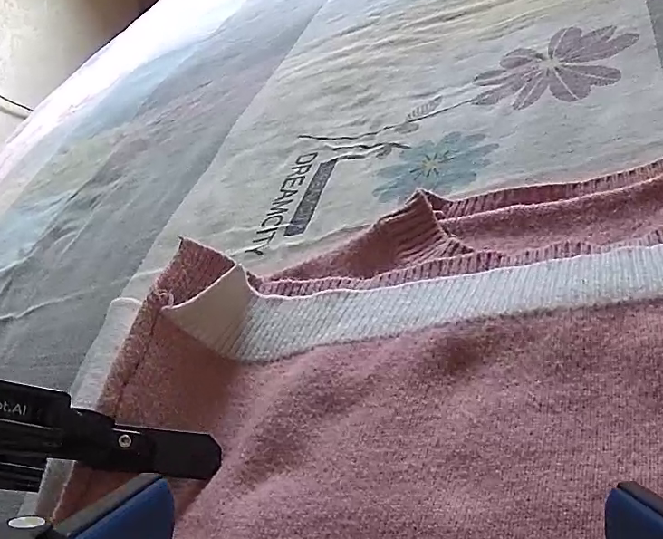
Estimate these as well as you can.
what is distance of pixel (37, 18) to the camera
Approximately 2.139 m
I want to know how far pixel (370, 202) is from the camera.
Approximately 0.376 m
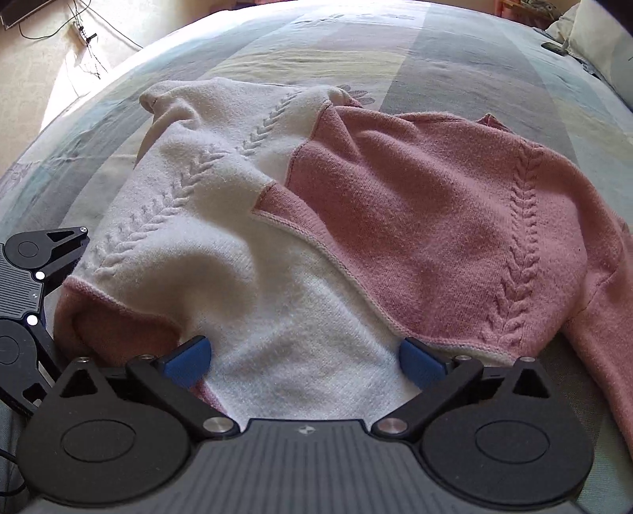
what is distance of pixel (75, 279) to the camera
Approximately 0.118 m
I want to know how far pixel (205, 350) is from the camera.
Approximately 0.116 m
